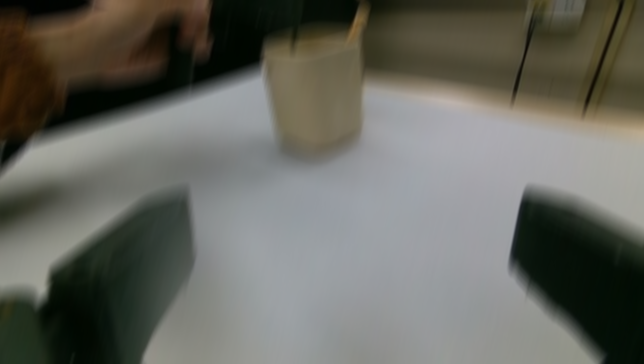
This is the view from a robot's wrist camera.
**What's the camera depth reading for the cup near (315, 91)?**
Looks like 313 mm.

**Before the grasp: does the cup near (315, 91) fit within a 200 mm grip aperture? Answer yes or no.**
Yes

